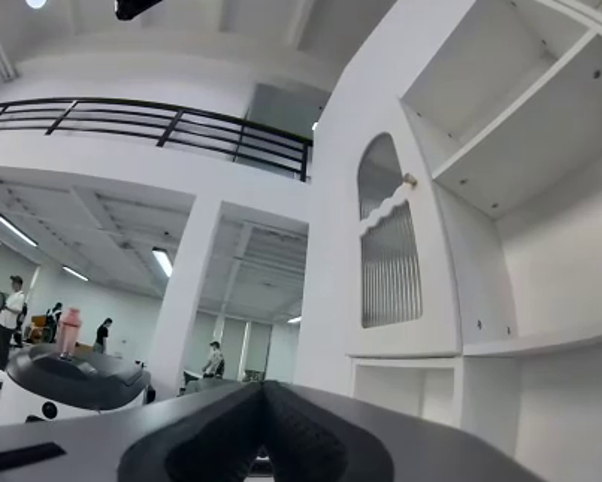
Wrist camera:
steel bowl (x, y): Steel bowl not found
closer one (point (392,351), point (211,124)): Point (392,351)
